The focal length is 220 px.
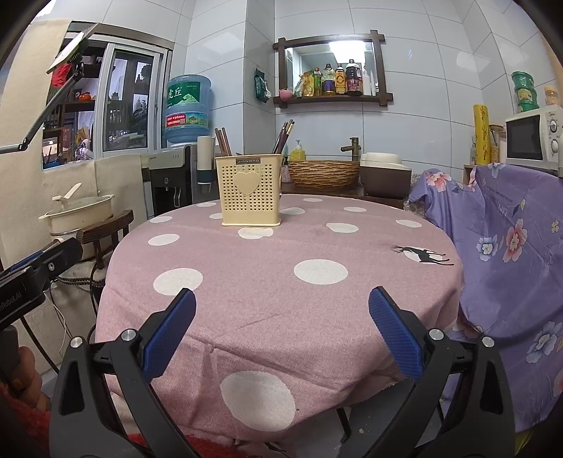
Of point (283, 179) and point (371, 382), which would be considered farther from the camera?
point (283, 179)

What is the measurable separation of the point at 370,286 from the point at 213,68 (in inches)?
54.43

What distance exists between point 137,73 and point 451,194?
1.803m

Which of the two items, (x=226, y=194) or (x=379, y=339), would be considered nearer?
(x=379, y=339)

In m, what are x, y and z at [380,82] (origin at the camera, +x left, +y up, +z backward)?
(-0.595, 0.872, -0.993)

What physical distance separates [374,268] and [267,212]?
10.37 inches

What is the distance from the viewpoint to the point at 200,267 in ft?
0.949

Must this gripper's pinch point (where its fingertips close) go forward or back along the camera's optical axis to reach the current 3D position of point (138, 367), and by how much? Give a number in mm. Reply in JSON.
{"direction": "back", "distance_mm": 83}

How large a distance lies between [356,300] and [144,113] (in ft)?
4.713

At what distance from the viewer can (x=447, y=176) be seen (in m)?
0.700

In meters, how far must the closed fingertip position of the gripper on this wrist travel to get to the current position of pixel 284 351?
0.065

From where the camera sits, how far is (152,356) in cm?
5.8

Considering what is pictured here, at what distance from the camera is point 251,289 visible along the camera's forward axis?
0.240 m

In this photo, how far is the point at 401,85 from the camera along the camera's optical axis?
97.4 cm

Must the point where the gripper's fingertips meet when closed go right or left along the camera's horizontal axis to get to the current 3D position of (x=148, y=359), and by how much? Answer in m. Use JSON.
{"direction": "left", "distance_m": 0.048}

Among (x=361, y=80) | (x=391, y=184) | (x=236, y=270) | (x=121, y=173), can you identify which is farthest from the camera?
(x=361, y=80)

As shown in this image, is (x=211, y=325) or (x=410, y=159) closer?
(x=211, y=325)

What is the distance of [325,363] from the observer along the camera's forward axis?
0.481 ft

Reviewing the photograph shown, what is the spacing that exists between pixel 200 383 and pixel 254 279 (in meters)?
0.145

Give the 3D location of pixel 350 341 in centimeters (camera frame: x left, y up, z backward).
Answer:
(-5.7, -9.5, -15.6)

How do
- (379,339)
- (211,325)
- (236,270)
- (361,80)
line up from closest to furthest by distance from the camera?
(379,339), (211,325), (236,270), (361,80)

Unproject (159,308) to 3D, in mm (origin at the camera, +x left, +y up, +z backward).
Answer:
(130, -86, -192)

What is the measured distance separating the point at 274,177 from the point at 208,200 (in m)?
0.761

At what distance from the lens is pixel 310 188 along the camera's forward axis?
1.004 meters

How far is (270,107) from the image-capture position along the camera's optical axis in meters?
1.273

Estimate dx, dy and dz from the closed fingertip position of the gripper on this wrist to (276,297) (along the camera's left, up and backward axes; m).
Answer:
(0.007, -0.038, -0.094)

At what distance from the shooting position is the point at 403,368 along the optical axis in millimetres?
64
